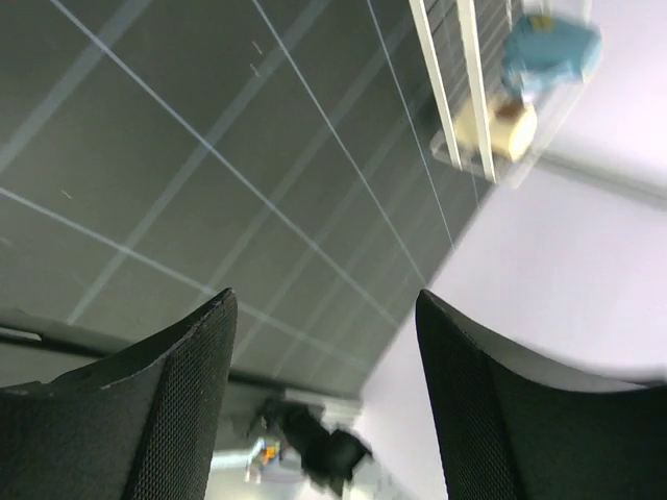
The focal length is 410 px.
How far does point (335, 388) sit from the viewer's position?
0.771 meters

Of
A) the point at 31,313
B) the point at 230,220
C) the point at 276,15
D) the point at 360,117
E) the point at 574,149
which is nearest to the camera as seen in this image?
the point at 31,313

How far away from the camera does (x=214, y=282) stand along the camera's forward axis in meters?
0.417

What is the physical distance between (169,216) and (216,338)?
25.1 centimetres

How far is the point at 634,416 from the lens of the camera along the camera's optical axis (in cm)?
4.7

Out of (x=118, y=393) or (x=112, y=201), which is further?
(x=112, y=201)

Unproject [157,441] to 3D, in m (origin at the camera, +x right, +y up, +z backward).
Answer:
(-0.035, -0.038, -0.081)

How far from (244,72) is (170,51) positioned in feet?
0.213

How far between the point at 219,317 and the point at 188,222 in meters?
0.257

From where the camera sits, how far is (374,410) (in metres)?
0.932

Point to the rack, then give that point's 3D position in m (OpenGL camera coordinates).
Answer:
(458,83), at (0.173, 0.236, -0.570)

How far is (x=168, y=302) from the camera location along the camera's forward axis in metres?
0.383

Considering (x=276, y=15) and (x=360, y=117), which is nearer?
(x=276, y=15)

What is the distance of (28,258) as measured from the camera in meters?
0.276

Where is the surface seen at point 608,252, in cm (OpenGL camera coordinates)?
(57.8, -0.1, -85.6)

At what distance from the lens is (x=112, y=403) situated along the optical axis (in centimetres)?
6.4

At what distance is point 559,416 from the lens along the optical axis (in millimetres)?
57

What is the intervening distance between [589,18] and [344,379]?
732 mm
